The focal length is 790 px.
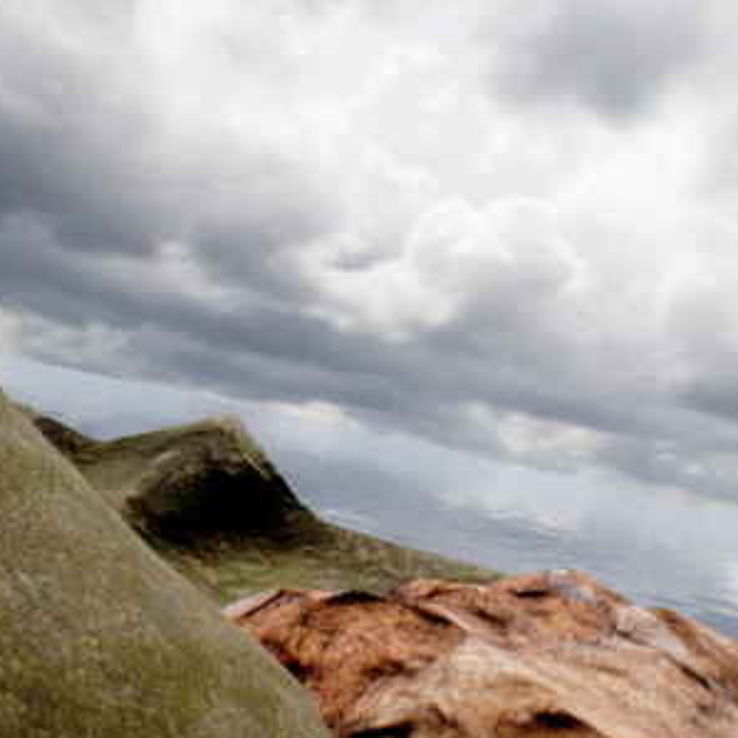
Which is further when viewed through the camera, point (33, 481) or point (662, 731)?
point (662, 731)

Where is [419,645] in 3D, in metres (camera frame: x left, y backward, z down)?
(-0.92, -15.00, 5.18)

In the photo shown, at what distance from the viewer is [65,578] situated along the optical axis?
362 inches

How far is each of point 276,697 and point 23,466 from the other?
16.4 feet

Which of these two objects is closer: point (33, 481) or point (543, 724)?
point (33, 481)

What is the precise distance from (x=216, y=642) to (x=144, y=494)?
17.2 meters

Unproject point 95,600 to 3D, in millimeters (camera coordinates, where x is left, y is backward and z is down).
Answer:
(3268, -9352, 2760)

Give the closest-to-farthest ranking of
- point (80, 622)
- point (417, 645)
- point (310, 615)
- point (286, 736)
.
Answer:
point (80, 622)
point (286, 736)
point (417, 645)
point (310, 615)

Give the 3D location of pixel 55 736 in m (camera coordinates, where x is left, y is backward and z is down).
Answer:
(2.93, -7.35, 3.43)

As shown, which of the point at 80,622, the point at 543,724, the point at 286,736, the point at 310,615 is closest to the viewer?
the point at 80,622

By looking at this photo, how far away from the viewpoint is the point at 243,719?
10.3m

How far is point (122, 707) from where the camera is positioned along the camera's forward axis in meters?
8.33

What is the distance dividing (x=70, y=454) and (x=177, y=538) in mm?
8811

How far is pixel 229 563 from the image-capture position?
1071 inches

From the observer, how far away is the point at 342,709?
1320 cm

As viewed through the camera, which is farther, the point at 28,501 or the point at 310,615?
the point at 310,615

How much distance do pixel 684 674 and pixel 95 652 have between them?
1631 cm

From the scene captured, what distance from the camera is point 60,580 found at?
9068 millimetres

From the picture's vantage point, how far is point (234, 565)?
89.2ft

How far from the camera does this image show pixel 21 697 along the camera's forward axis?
735 cm

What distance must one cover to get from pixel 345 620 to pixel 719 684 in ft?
46.2

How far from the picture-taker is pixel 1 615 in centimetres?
789

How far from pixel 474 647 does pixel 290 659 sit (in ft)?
11.2
